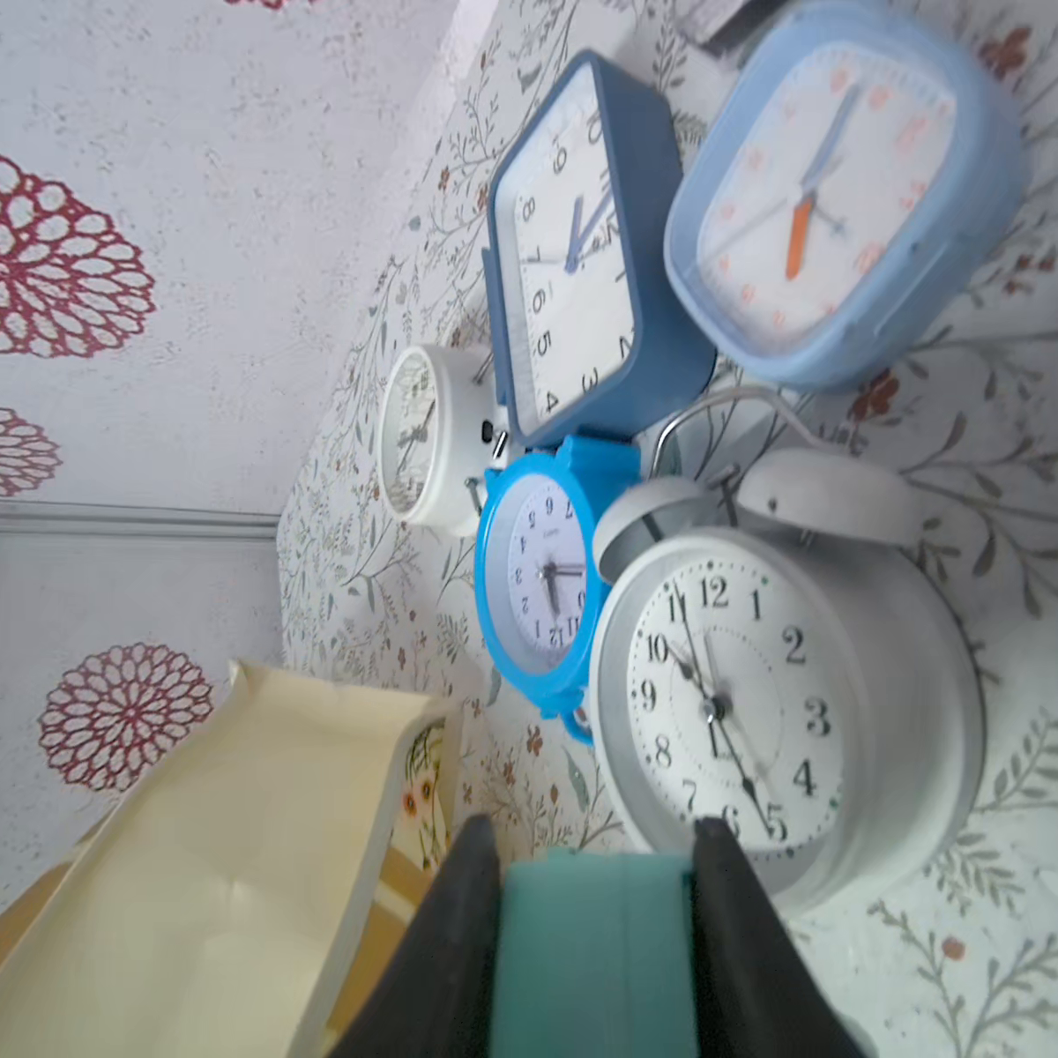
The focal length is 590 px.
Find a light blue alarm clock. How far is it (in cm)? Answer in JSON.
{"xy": [847, 200], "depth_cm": 17.5}
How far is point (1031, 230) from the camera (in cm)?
16.1
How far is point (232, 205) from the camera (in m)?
0.518
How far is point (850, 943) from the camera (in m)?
0.192
